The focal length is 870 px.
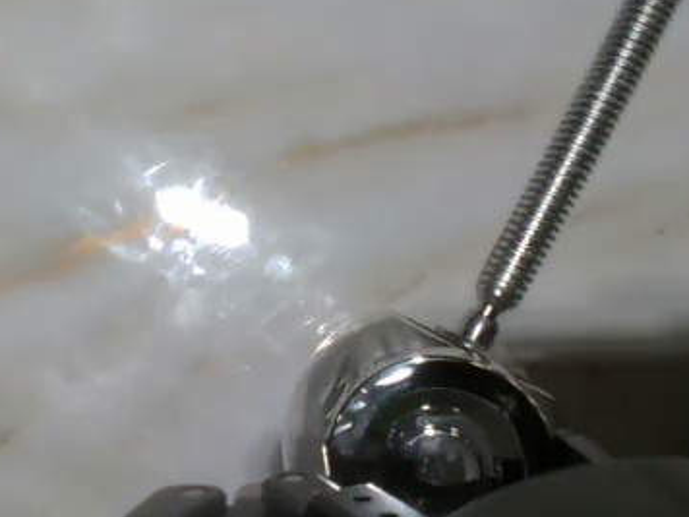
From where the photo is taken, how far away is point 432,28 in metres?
0.296

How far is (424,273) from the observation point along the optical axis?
11.54 inches

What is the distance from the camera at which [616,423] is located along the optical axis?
295 millimetres

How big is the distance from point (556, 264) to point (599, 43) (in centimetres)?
7.5

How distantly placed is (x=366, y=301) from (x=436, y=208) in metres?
0.039

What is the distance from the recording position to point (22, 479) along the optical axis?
0.284 meters

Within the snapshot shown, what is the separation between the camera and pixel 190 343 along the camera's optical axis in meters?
0.289

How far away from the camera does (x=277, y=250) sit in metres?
0.291

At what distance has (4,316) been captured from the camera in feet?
0.938

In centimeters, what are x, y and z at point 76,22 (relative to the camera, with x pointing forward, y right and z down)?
(29.1, -9.1, -8.0)

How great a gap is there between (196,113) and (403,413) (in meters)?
0.138

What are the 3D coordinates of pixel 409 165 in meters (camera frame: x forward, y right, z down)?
(0.294, 0.022, -0.031)

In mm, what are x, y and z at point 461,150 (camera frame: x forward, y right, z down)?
(295, 39, -36)

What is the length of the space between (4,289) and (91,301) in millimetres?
29

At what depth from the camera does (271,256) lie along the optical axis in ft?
0.955

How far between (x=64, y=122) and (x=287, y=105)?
0.075 m

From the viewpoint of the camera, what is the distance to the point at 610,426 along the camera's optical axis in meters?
0.295

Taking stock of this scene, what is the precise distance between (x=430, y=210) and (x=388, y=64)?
0.167 feet
